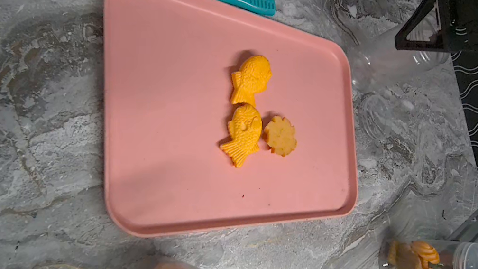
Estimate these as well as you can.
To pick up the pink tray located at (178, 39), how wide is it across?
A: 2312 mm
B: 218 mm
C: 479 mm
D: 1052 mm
B
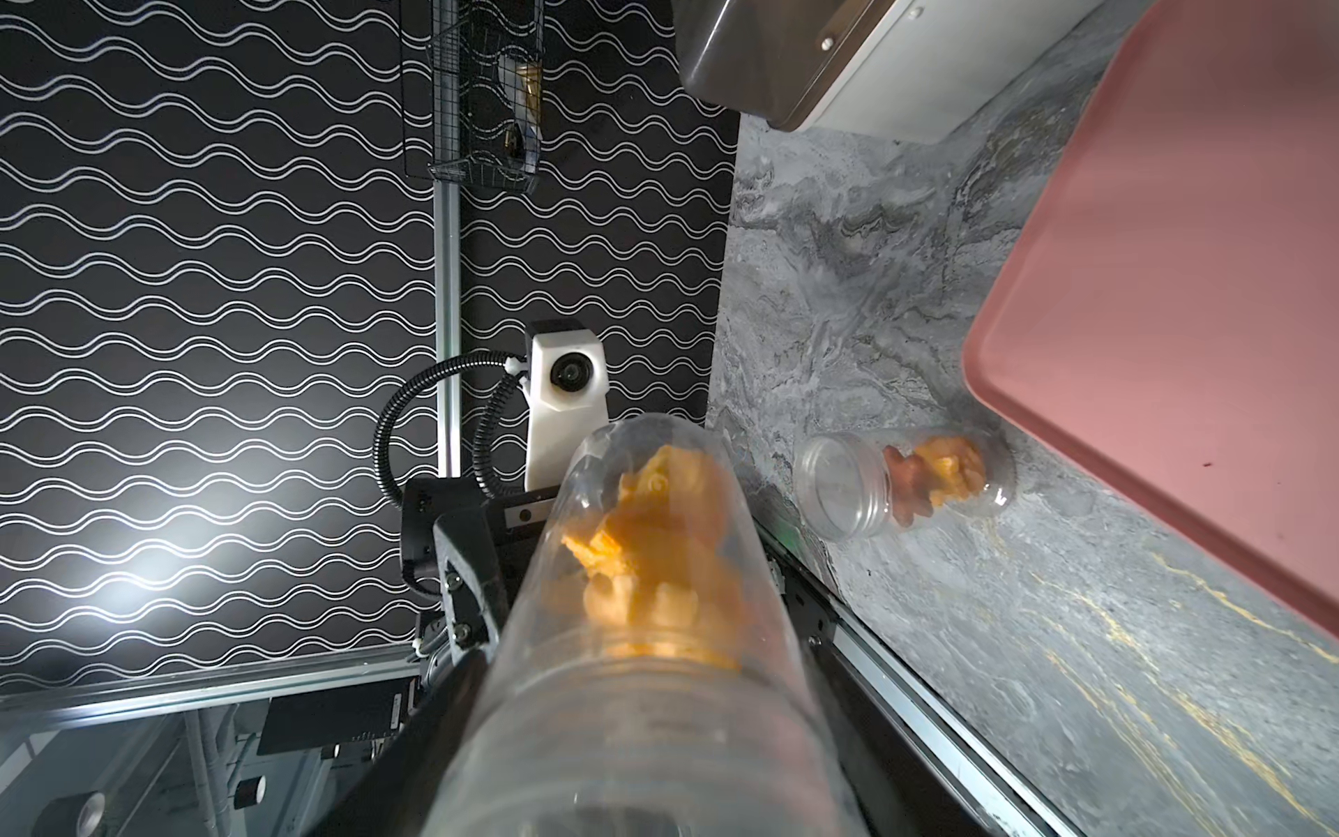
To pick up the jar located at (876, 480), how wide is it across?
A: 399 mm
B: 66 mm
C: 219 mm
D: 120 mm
B
